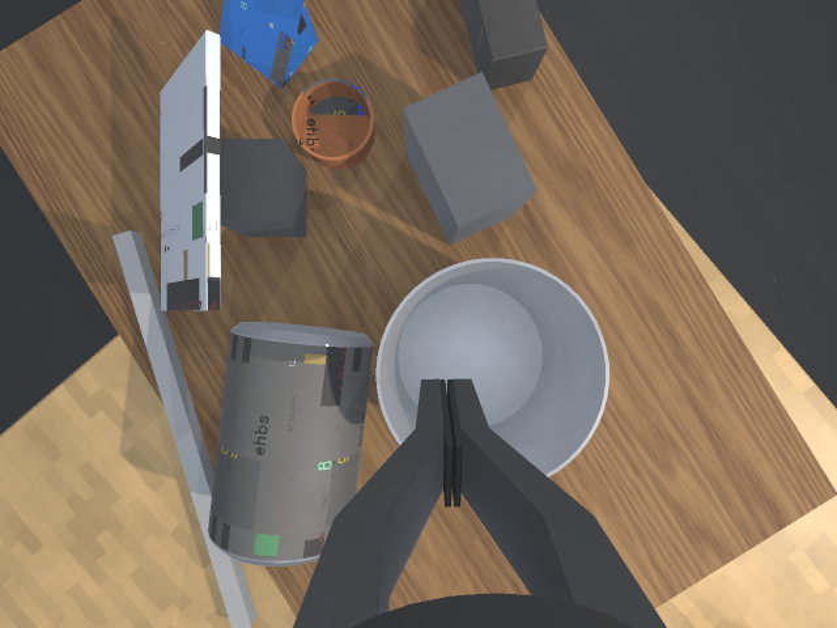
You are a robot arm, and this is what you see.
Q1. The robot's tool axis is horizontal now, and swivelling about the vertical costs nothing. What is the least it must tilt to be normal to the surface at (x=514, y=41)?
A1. 90°

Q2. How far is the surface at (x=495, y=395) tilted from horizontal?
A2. 0°

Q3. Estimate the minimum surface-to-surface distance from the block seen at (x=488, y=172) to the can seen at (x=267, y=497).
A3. 0.07 m

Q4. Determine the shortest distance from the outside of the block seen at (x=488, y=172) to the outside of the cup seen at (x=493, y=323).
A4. 0.02 m

